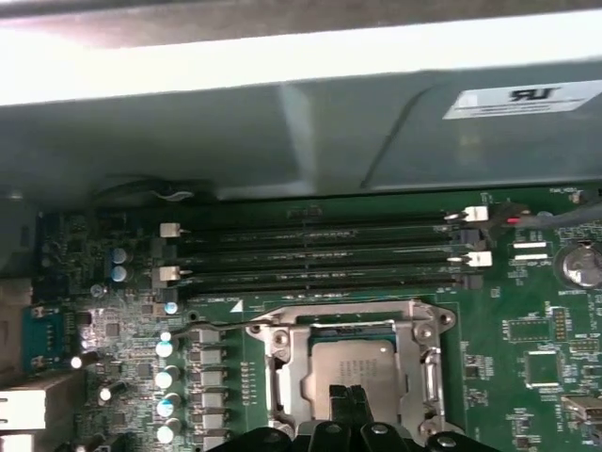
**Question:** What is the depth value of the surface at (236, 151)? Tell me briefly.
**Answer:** About 12.0 centimeters from the camera.

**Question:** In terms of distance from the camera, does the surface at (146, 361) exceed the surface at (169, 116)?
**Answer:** Yes

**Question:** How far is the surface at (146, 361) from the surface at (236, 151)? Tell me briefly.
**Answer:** Just about 12.9 centimeters.

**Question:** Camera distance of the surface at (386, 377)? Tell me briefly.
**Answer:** Looks like 17.4 centimeters.

